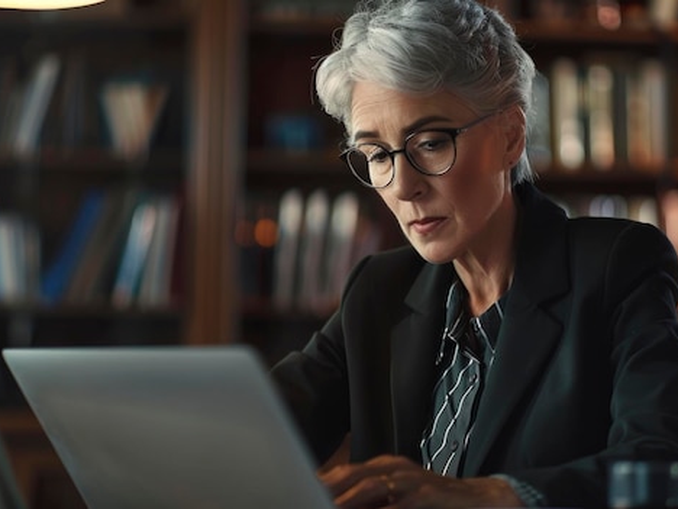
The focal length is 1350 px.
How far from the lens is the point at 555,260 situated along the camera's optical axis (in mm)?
1698

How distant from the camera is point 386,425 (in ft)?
5.90

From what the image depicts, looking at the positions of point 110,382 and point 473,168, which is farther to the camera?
point 473,168

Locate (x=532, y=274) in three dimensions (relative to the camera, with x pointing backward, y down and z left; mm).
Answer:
(-1697, 26, -244)

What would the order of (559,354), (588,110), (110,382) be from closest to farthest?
1. (110,382)
2. (559,354)
3. (588,110)

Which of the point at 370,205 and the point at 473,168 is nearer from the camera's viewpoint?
the point at 473,168

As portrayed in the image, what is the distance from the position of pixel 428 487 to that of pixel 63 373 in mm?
326

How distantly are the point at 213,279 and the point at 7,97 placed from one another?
0.76m

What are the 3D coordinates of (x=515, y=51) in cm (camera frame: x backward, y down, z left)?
(-178, -27, -23)

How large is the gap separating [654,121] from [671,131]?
2.2 inches

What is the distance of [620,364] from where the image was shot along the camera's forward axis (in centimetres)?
153

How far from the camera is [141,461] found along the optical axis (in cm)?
111

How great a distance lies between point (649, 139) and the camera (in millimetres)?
3694

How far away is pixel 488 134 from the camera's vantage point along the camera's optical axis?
175cm

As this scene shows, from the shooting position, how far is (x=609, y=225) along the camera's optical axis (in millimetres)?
1699

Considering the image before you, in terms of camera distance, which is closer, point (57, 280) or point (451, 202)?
point (451, 202)

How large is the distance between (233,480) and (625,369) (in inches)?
25.1

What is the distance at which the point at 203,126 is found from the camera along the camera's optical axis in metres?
3.67

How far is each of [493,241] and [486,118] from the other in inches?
6.5

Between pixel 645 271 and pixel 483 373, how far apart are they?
0.26 meters

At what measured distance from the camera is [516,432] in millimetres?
1601

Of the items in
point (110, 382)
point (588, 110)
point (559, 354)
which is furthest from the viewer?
point (588, 110)

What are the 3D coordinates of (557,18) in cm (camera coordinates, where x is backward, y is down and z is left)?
(-375, -66, -61)
